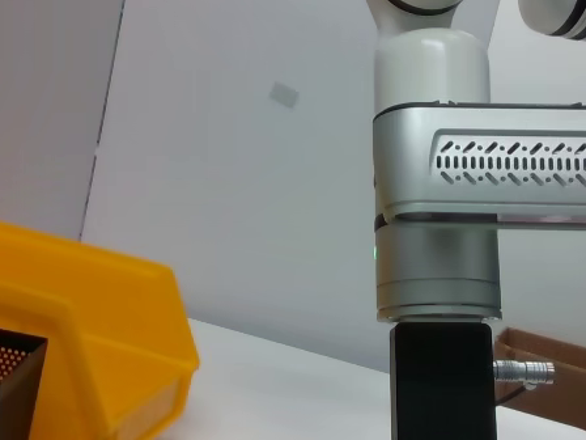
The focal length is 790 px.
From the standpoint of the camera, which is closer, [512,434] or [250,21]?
[512,434]

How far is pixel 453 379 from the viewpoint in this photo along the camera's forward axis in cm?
35.2

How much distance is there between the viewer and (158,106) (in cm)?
92.1

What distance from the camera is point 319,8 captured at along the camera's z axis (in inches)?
34.57

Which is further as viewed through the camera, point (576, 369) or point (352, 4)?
point (576, 369)

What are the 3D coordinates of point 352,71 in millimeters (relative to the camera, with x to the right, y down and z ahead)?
(66, -164, 878)

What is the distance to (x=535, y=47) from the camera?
2.842 metres

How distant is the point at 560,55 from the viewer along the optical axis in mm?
2831

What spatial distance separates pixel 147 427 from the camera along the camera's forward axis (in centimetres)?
49.4

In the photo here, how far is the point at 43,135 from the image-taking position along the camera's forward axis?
0.819 m

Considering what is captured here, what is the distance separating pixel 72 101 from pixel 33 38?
10.9 cm

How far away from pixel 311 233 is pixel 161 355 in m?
0.372

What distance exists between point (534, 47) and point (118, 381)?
8.509 feet

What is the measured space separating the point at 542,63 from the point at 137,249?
226.3cm

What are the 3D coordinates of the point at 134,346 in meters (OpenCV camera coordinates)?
(-0.111, 0.088, 0.561)

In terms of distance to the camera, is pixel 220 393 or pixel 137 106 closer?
pixel 220 393

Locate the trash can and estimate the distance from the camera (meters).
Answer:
(11, 419), 0.358 meters

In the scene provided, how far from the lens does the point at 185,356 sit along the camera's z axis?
21.87 inches
